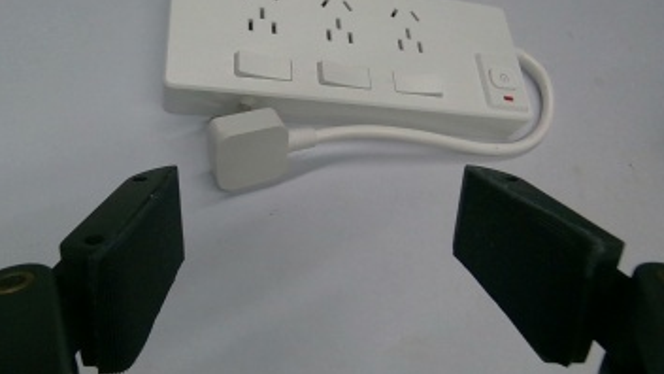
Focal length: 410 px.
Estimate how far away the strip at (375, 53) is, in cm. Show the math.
True size: about 20.1 cm
Edges: (169, 34), (517, 67)
Size in pixels = sqrt((517 - 169)^2 + (67 - 34)^2) = 350 px
Depth = focal length * true size / size in pixels = 410 * 20.1 / 350 = 23.5 cm
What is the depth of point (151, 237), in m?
0.085
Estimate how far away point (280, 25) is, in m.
0.220
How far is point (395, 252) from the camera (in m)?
0.215
